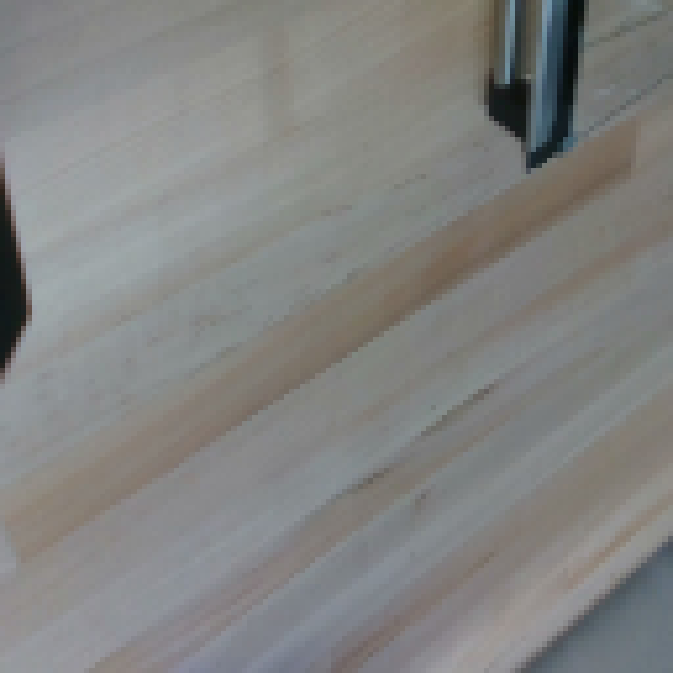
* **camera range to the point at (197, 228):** 29.5 centimetres
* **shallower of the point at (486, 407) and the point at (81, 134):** the point at (81, 134)
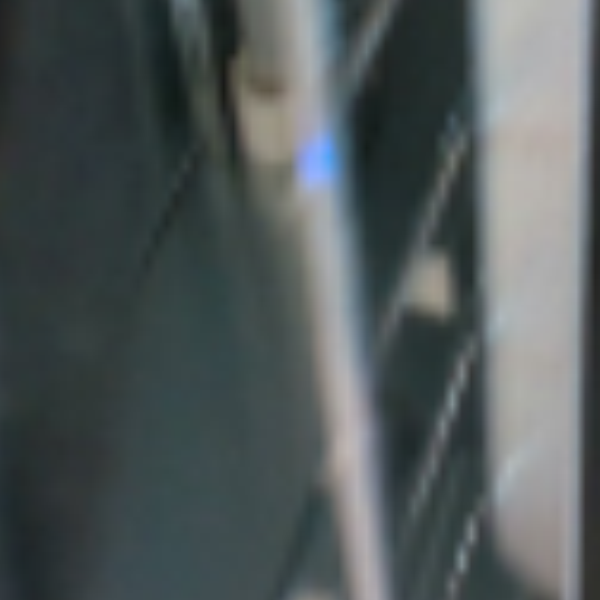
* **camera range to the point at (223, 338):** 20.5 centimetres
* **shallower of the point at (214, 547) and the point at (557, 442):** the point at (557, 442)
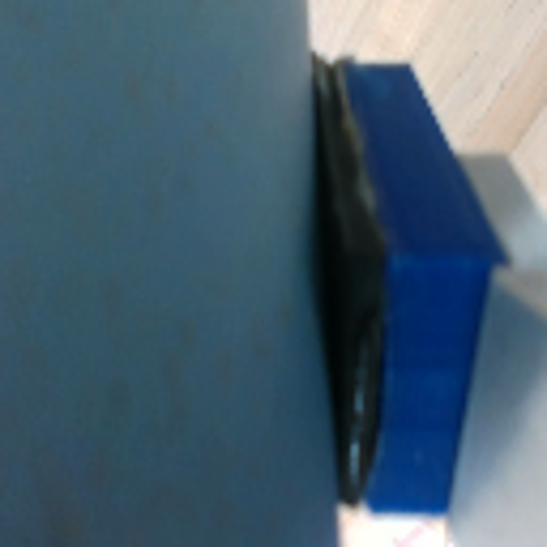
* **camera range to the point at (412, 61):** 37.5 centimetres
